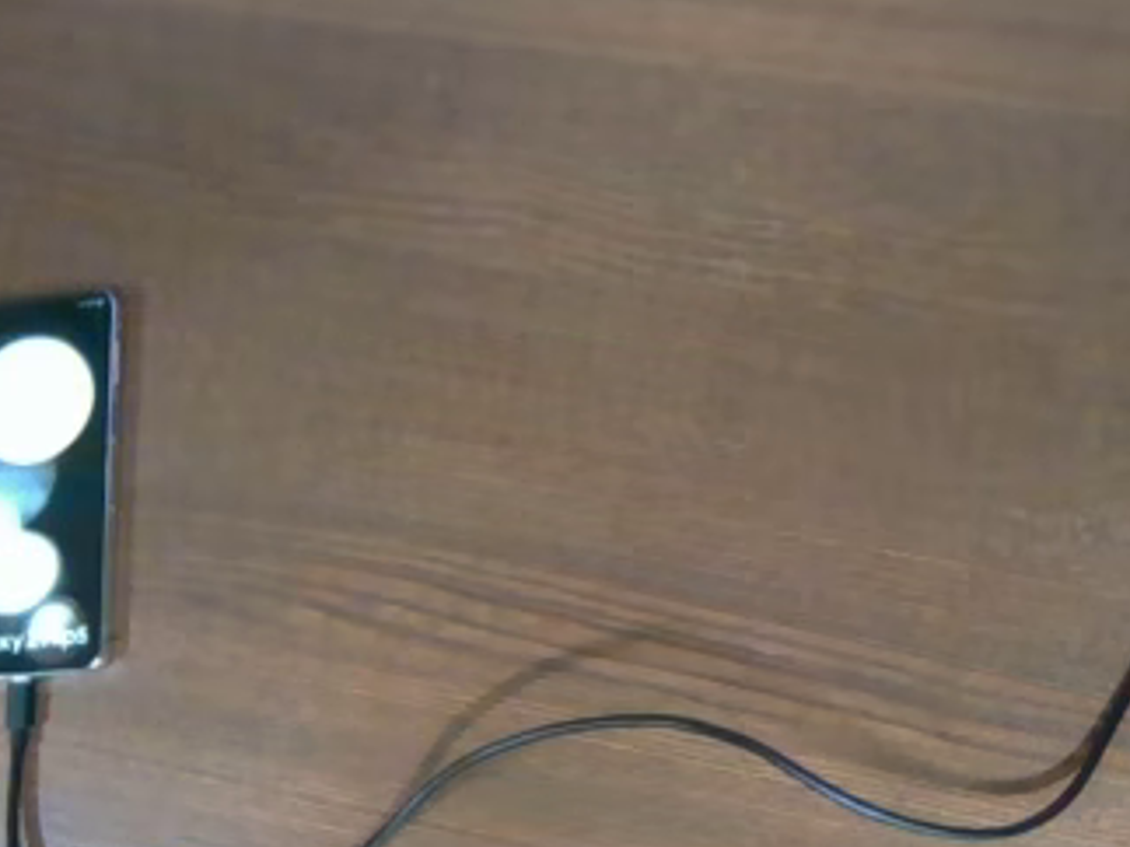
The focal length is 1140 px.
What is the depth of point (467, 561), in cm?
46.5
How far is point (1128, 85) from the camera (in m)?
0.498
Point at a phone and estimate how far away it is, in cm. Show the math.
Pixel: (26, 621)
Edges: (25, 674), (30, 300)
Span in the image = √((30 − 25)² + (674 − 300)²) = 374 px
Actual span ≈ 16.4 cm
Distance = focal length × actual span ÷ span in the image = 1140 × 16.4 ÷ 374 = 50.0 cm
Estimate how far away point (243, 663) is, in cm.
46.1
